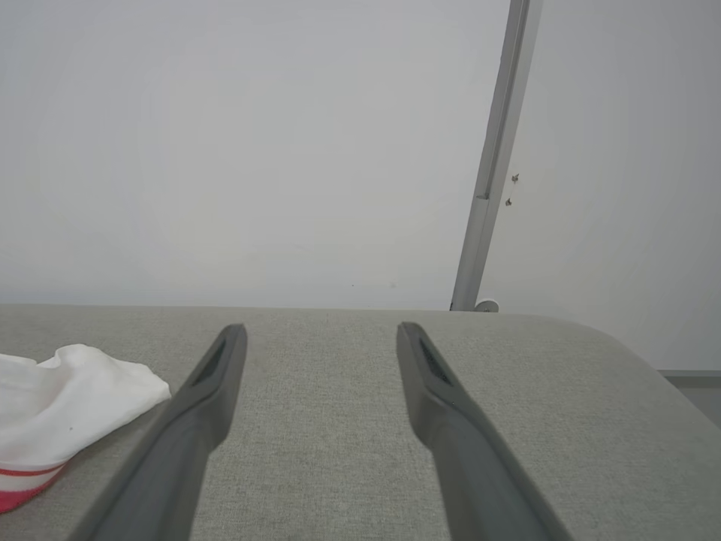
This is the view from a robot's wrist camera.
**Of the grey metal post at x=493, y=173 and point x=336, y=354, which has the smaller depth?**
Point x=336, y=354.

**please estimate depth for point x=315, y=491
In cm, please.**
23.3cm.

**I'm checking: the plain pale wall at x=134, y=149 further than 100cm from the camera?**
No.

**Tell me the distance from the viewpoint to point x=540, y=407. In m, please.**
0.330m.

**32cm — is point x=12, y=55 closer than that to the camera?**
No.

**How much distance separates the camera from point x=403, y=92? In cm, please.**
49.7cm.

